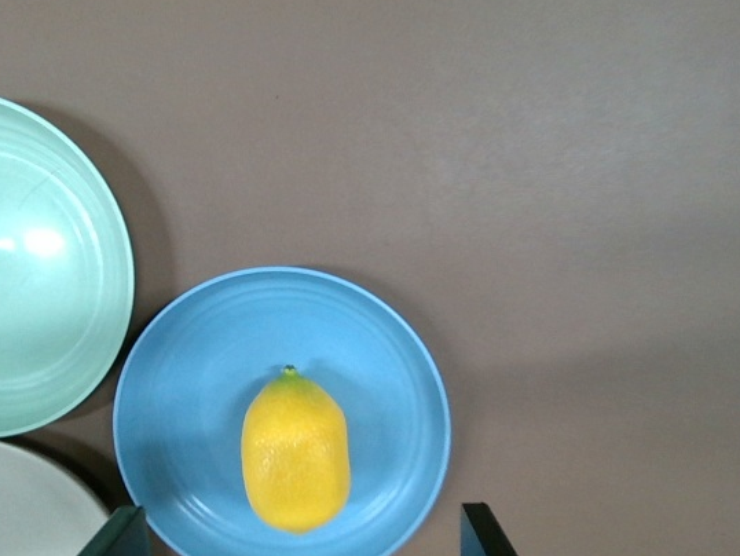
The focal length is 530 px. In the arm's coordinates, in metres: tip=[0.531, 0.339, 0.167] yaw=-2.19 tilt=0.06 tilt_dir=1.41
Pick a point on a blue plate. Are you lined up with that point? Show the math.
Blue plate: at (197, 366)
Going straight down, the gripper lands at: (331, 389)
Gap right in the picture ≈ -0.083 m
Gap up in the picture ≈ 0.007 m
Picture right, in the arm's axes = (cos(yaw), sin(yaw)) = (cos(-2.19), sin(-2.19)) = (-0.580, -0.814)
Picture up, in the arm's axes = (-sin(yaw), cos(yaw)) = (0.814, -0.580)
Move = gap right * picture right + gap up * picture up = -0.083 * (-0.580, -0.814) + 0.007 * (0.814, -0.580) = (0.054, 0.064) m
New position = tip + move = (0.531, 0.339) + (0.054, 0.064) = (0.585, 0.403) m
Distance to move = sqrt(0.054^2 + 0.064^2) = 0.084 m
Lined up (within 0.02 m)? 0.084 >= 0.02, so no
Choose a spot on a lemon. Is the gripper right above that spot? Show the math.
Lemon: at (296, 445)
Going straight down, the gripper lands at: (331, 389)
Gap right in the picture ≈ -0.016 m
Gap up in the picture ≈ -0.020 m
Picture right, in the arm's axes = (cos(yaw), sin(yaw)) = (cos(-2.19), sin(-2.19)) = (-0.580, -0.814)
Picture up, in the arm's axes = (-sin(yaw), cos(yaw)) = (0.814, -0.580)
Move = gap right * picture right + gap up * picture up = -0.016 * (-0.580, -0.814) + (-0.020) * (0.814, -0.580) = (-0.007, 0.025) m
New position = tip + move = (0.531, 0.339) + (-0.007, 0.025) = (0.524, 0.364) m
Distance to move = sqrt((-0.007)^2 + 0.025^2) = 0.026 m
Lined up (within 0.02 m)? 0.026 >= 0.02, so no
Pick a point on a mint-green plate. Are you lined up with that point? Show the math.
Mint-green plate: at (14, 253)
Going straight down, the gripper lands at: (331, 389)
Gap right in the picture ≈ -0.192 m
Gap up in the picture ≈ 0.077 m
Picture right, in the arm's axes = (cos(yaw), sin(yaw)) = (cos(-2.19), sin(-2.19)) = (-0.580, -0.814)
Picture up, in the arm's axes = (-sin(yaw), cos(yaw)) = (0.814, -0.580)
Move = gap right * picture right + gap up * picture up = -0.192 * (-0.580, -0.814) + 0.077 * (0.814, -0.580) = (0.174, 0.112) m
New position = tip + move = (0.531, 0.339) + (0.174, 0.112) = (0.705, 0.451) m
Distance to move = sqrt(0.174^2 + 0.112^2) = 0.207 m
Lined up (within 0.02 m)? 0.207 >= 0.02, so no
